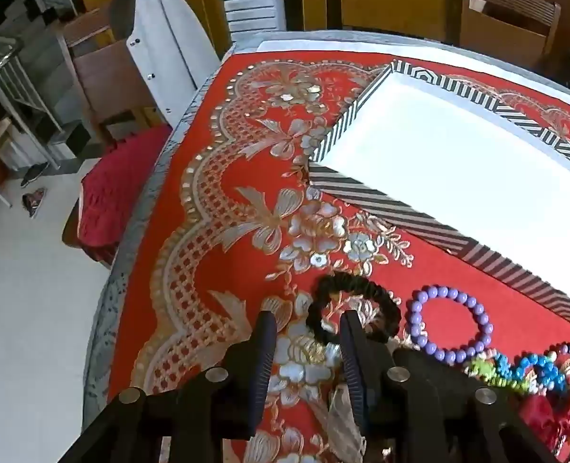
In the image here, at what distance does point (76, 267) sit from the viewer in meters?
1.14

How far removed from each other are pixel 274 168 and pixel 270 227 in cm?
6.8

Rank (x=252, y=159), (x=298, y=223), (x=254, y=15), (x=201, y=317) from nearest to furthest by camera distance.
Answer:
(x=201, y=317), (x=298, y=223), (x=252, y=159), (x=254, y=15)

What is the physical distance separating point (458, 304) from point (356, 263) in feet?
0.30

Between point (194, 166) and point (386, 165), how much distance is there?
20.0 centimetres

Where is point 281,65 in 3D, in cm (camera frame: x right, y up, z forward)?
(-1.0, 25.1, 39.2)

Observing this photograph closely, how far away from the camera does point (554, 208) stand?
225 mm

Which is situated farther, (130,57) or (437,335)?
(130,57)

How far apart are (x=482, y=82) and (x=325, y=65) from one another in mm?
261

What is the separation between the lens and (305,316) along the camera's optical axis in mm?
212

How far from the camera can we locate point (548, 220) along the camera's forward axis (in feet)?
0.72

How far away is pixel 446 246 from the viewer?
0.21 metres

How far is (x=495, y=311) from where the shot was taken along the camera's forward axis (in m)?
0.19

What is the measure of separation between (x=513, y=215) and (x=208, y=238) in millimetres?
299

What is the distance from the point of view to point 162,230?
0.27 m

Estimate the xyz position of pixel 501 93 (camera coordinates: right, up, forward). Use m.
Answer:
(0.341, 0.230, 0.336)

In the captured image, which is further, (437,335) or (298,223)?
(298,223)

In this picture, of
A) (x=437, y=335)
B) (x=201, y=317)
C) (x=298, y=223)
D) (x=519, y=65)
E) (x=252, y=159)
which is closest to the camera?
(x=437, y=335)

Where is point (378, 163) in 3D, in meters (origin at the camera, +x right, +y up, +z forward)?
(0.091, 0.068, 0.273)

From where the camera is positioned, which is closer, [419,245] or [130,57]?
[419,245]

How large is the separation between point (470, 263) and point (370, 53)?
1.221 feet

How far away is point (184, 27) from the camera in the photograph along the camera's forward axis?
0.62 m

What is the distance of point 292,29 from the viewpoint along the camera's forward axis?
0.99 metres
